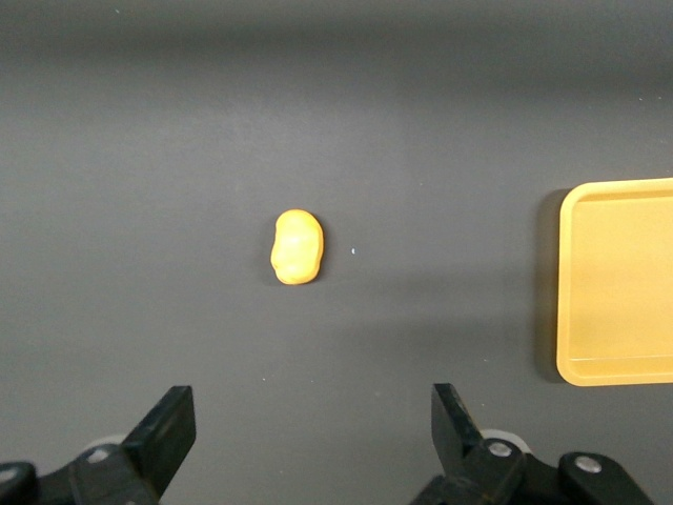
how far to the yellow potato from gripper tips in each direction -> Move 41 mm to the left, 45 mm up and 336 mm forward.
